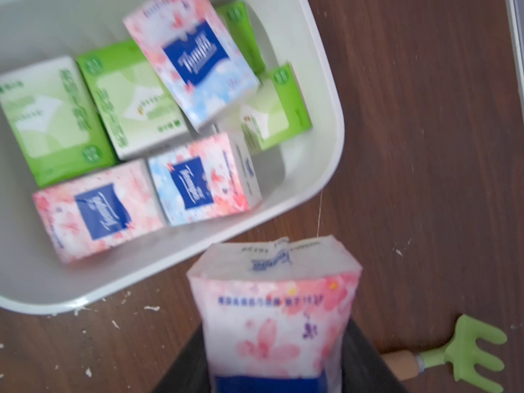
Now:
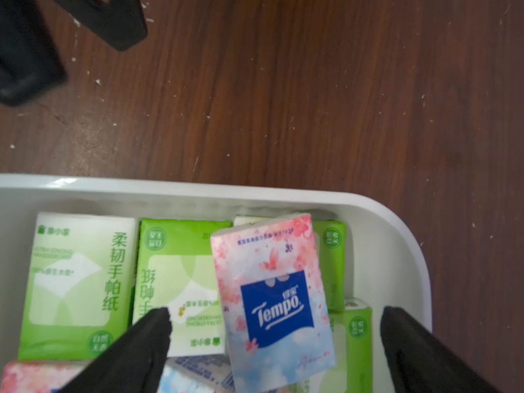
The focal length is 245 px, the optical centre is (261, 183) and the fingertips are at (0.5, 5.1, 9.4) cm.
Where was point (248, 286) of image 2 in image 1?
[167, 45]
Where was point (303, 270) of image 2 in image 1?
[204, 19]
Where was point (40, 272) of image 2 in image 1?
[18, 120]
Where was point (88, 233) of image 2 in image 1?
[37, 78]
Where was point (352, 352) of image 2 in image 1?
[283, 95]
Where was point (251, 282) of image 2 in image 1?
[168, 41]
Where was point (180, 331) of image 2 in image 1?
[146, 125]
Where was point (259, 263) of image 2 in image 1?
[168, 25]
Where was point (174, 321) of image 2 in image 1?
[138, 120]
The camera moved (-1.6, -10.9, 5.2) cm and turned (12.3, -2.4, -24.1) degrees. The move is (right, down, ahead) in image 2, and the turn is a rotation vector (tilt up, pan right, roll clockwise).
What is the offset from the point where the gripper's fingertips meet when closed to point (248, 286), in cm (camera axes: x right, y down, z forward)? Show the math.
Match in image 1: (167, 45)
Lens distortion: small, but non-square pixels can throw off triangulation
Depth by eye ~ 12.1 cm
Right of the camera ~ -0.6 cm
Down from the camera ~ 4.7 cm
From the fingertips = (right, down, depth) - fingertips = (-0.6, 4.7, 12.1) - (0.5, 5.1, 9.4) = (-1.1, -0.4, 2.7) cm
Between the fingers? no
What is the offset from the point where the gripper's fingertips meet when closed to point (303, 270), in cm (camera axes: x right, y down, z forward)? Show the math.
Match in image 1: (204, 19)
Lens distortion: small, but non-square pixels can throw off triangulation
Depth by eye ~ 12.6 cm
Right of the camera ~ 2.2 cm
Down from the camera ~ 4.1 cm
From the fingertips = (right, down, depth) - fingertips = (2.2, 4.1, 12.6) - (0.5, 5.1, 9.4) = (1.7, -1.0, 3.2) cm
Between the fingers? no
